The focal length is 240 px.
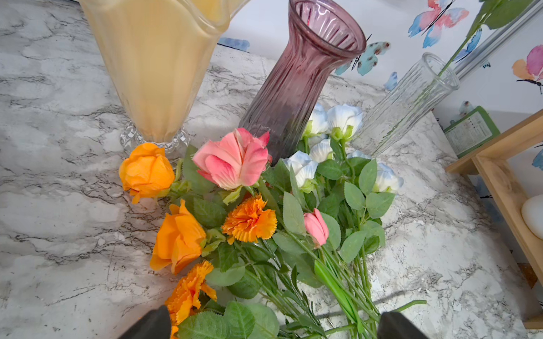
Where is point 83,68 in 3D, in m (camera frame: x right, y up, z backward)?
(-0.281, 0.140, -0.372)

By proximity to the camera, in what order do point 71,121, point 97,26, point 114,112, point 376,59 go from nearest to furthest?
1. point 97,26
2. point 71,121
3. point 114,112
4. point 376,59

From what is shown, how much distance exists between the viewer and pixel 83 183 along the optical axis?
0.294 metres

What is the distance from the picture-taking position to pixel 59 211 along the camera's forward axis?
0.270 metres

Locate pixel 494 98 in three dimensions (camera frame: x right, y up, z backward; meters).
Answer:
(0.631, 0.186, -0.687)

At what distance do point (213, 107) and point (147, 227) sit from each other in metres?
0.225

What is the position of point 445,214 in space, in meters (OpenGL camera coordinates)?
(0.400, -0.098, -0.543)

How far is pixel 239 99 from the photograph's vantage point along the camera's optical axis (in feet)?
1.542

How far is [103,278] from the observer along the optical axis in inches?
10.04

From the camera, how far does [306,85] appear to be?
0.303 m

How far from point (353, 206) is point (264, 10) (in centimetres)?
41.4

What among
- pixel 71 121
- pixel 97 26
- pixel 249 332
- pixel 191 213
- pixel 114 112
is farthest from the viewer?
pixel 114 112

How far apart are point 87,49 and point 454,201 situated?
800 millimetres

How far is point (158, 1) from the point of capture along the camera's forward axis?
0.530ft

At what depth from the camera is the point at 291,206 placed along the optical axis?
0.861 ft

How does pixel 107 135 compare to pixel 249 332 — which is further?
pixel 107 135

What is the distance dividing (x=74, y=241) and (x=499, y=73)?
998 mm

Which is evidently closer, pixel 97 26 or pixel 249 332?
pixel 97 26

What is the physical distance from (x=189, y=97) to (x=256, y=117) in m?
0.116

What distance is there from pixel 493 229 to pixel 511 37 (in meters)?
0.481

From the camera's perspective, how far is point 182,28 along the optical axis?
17.8cm

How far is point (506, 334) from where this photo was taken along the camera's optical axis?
438 mm

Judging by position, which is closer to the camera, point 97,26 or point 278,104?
point 97,26
